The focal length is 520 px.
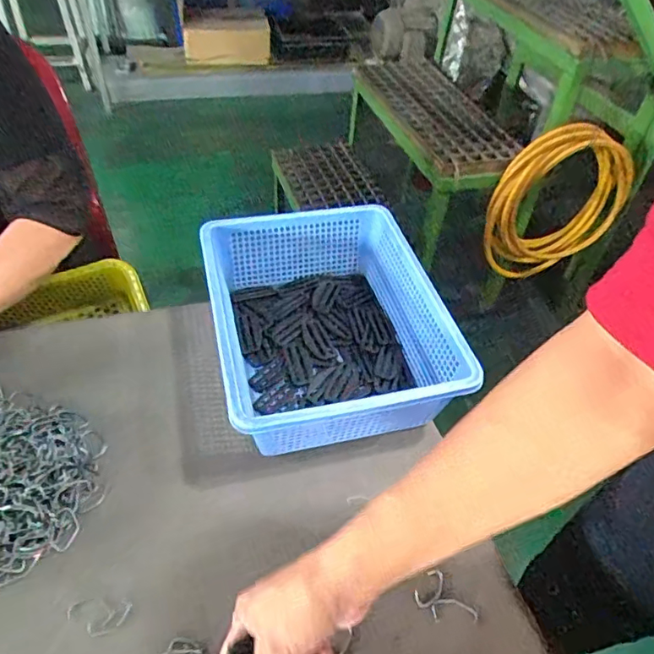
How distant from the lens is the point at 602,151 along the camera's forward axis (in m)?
1.275

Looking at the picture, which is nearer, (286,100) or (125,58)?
(125,58)

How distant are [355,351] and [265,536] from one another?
24.0cm

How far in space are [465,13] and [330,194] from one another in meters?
1.063

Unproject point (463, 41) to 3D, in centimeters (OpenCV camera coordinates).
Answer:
(55.0, -115.0, 211.4)

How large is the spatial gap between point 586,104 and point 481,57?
106.6 centimetres

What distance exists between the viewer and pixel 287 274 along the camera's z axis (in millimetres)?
707

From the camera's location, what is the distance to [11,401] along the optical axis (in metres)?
0.559

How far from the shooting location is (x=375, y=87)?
1.471 metres

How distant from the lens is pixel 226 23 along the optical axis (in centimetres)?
231.4

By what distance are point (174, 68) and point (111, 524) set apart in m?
2.315

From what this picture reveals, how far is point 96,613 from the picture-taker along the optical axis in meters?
0.427

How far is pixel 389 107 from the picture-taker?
1440 mm

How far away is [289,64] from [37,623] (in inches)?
107.58

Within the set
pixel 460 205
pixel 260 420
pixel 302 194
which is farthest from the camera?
pixel 302 194

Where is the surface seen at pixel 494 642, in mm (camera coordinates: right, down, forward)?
(137, 257, 427)

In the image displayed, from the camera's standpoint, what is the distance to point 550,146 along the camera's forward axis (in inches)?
47.02

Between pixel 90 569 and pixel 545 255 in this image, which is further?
pixel 545 255

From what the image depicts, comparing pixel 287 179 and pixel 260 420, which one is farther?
pixel 287 179

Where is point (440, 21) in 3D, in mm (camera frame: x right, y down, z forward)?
(486, -1307, 2242)

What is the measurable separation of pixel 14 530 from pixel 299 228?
1.444ft

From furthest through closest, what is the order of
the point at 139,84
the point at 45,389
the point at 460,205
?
1. the point at 139,84
2. the point at 460,205
3. the point at 45,389

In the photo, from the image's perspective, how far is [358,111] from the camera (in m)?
1.621
